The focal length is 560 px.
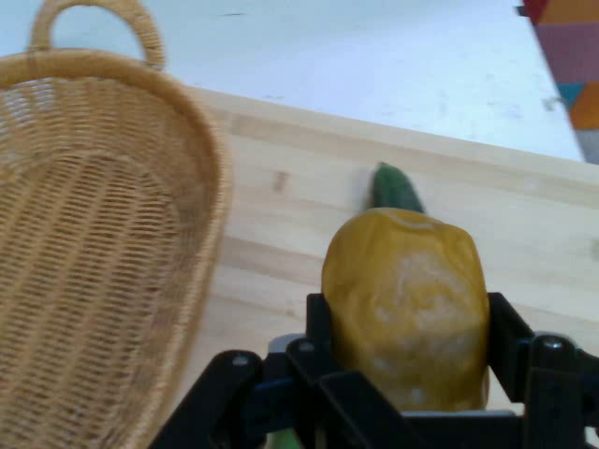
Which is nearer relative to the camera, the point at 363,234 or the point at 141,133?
the point at 363,234

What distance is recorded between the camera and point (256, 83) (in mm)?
526

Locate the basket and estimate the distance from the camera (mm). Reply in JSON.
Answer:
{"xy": [94, 282], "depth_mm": 409}

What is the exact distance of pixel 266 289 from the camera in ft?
1.340

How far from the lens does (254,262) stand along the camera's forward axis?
0.420 metres

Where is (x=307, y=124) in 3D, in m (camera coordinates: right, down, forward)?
(0.006, -0.086, 0.487)

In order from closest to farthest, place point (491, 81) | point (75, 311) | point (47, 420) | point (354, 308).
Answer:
point (354, 308), point (47, 420), point (75, 311), point (491, 81)

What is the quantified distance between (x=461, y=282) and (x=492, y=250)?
0.910 feet

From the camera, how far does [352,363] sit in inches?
6.19

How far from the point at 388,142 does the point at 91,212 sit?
24.6 cm

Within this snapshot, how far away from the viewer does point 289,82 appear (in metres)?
0.528

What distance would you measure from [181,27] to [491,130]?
1.030 ft

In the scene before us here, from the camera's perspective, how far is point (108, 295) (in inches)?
15.89

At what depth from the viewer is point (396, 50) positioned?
545 millimetres

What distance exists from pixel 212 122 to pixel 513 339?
0.943 feet

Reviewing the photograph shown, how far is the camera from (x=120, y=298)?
401 mm

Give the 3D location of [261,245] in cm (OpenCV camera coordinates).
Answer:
(-2.9, 1.6, 42.7)

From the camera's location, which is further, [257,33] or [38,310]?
[257,33]
